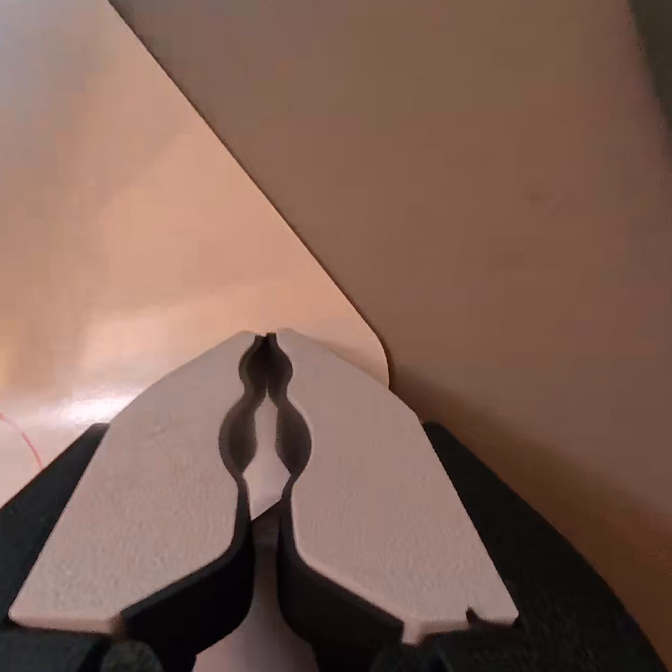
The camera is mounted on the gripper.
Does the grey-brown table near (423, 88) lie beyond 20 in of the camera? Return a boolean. False
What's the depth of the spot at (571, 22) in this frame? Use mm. Approximately 157 mm.
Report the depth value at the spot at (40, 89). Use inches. Approximately 6.8 in.
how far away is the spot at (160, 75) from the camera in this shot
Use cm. Approximately 16.9 cm.
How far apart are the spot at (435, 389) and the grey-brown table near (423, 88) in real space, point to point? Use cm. Approximately 8.5 cm.
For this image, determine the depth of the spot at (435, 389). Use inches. Approximately 5.6 in.
